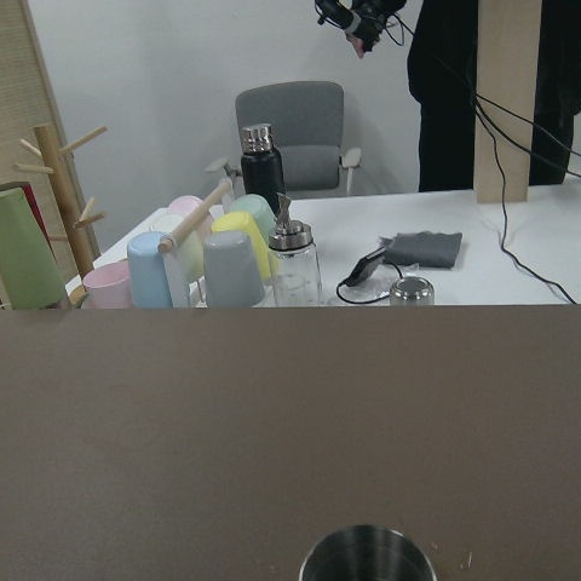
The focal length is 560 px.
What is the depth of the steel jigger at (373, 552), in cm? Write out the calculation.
Actual span ≈ 6.7 cm
Opposite edges: (309, 552), (423, 552)
Span in the image = 423 - 309 = 114 px
Distance = focal length · actual span / span in the image = 560 · 6.7 / 114 = 32.9 cm
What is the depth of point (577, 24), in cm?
115.2
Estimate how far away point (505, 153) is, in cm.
106.2
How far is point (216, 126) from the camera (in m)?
2.476
